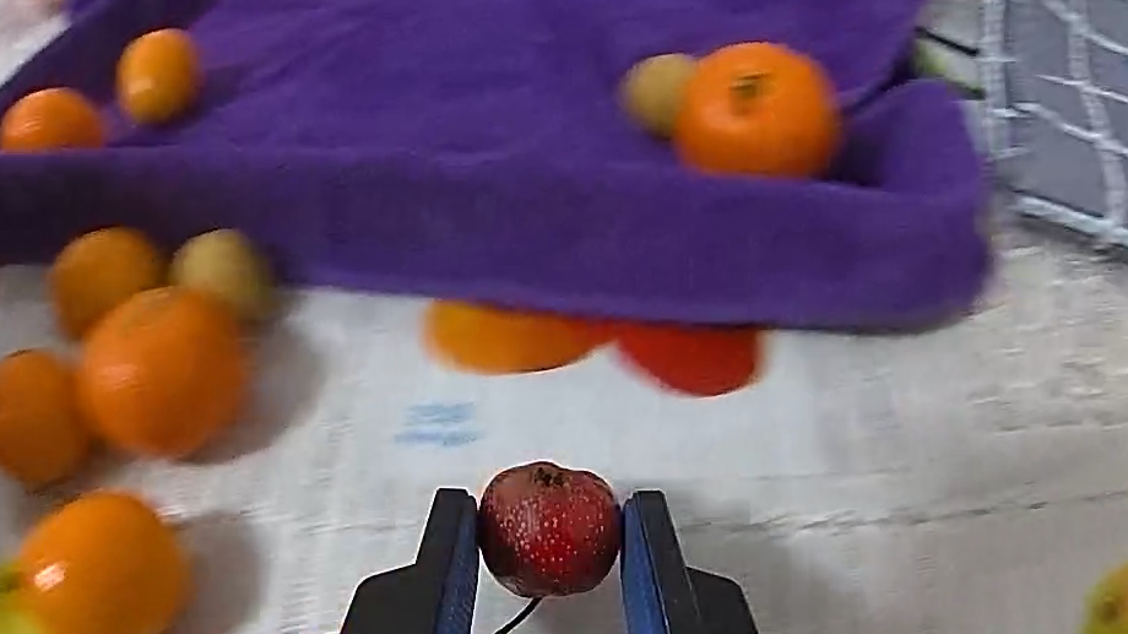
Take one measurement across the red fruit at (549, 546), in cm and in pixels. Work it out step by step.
True size ≈ 2.1 cm
Endpoints: (549, 462), (549, 595)
Size in pixels = 595 - 462 = 133 px
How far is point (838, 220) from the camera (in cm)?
15.5
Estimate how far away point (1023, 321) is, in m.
0.173
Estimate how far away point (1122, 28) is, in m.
0.235
